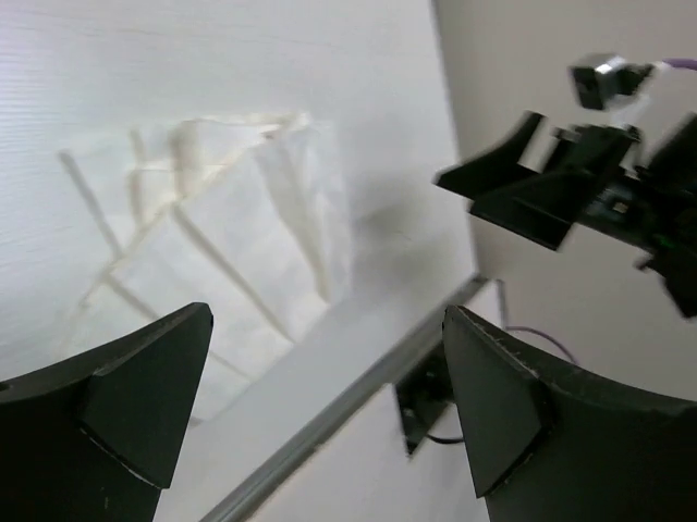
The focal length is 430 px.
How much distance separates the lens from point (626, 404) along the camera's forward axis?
0.06 metres

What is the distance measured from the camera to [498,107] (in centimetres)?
74.7

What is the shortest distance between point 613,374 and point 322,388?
0.62 metres

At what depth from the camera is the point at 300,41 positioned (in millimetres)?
445

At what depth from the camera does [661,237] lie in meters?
0.37

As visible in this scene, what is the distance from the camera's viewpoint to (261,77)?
40.5cm

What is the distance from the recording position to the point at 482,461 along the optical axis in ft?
0.35

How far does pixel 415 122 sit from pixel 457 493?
61.4 cm

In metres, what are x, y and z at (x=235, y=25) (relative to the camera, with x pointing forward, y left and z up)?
(0.383, 0.094, 0.217)

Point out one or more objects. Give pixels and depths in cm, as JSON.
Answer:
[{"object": "clothing", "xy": [218, 234], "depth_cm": 32.1}]

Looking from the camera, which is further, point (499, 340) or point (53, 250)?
point (53, 250)

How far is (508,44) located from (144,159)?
2.110 feet

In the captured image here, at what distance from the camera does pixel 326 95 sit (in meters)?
0.48

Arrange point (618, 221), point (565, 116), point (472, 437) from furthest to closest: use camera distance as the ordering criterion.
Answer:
1. point (565, 116)
2. point (618, 221)
3. point (472, 437)

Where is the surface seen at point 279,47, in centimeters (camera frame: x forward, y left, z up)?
(42.3, 6.1, 21.7)

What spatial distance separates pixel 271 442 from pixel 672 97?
2.304 ft

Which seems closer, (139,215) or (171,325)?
(171,325)

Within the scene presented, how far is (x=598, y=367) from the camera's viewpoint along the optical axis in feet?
2.61
